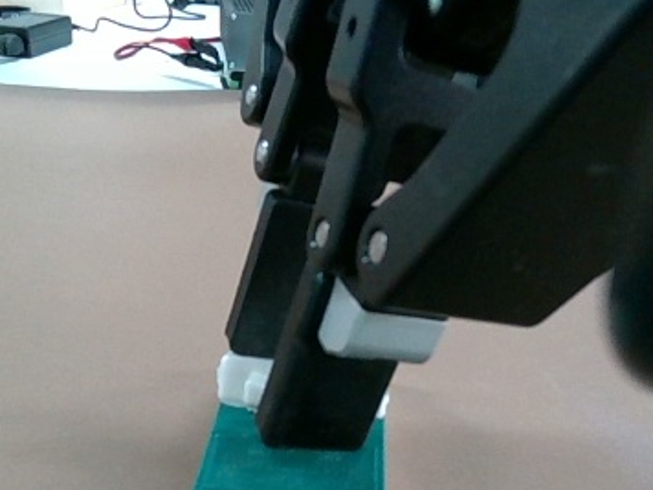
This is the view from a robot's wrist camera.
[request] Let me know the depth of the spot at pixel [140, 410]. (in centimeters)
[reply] around 21.7 centimeters
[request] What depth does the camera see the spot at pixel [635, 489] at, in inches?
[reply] around 7.8 inches
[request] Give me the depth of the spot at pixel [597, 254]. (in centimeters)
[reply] around 10.5 centimeters
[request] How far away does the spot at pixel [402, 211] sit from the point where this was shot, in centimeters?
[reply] around 11.0 centimeters
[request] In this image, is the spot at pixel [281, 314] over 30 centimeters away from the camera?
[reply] no
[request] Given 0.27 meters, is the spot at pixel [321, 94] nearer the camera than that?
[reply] yes
